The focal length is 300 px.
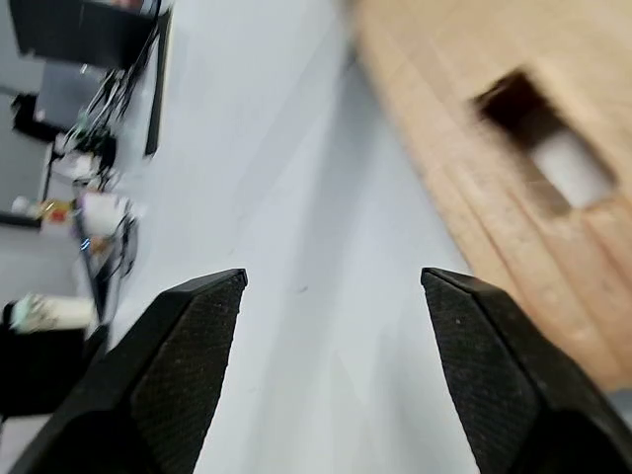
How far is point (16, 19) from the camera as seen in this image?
20.76 inches

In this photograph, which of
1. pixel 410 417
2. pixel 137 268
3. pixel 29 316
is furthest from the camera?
pixel 29 316

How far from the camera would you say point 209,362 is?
75 mm

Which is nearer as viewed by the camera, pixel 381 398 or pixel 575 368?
pixel 575 368

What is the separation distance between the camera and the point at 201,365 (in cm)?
7.1

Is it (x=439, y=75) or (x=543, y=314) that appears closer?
(x=543, y=314)

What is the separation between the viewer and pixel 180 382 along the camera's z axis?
0.062 metres

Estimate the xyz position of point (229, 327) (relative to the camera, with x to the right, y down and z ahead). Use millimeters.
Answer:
(-29, 21, 90)

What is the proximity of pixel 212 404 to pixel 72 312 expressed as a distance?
2.842 feet

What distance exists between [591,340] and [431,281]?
39 millimetres

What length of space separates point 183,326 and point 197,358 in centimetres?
1.0

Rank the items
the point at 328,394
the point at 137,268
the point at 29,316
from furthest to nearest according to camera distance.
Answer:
the point at 29,316, the point at 137,268, the point at 328,394

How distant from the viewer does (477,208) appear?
0.095 metres

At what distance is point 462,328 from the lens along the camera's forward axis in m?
0.071

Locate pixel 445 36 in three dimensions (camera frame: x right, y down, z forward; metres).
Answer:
(0.044, -0.080, 0.108)

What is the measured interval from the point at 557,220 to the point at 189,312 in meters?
0.095

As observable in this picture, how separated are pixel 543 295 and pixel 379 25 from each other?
13.0 centimetres

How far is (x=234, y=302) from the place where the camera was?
93 mm

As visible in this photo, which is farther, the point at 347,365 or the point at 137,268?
the point at 137,268

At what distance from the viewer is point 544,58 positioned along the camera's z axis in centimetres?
8.4

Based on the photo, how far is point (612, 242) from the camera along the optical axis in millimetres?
70

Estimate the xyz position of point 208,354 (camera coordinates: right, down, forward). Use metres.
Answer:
(-0.029, 0.025, 0.075)

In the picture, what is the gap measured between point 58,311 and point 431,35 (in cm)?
91.3
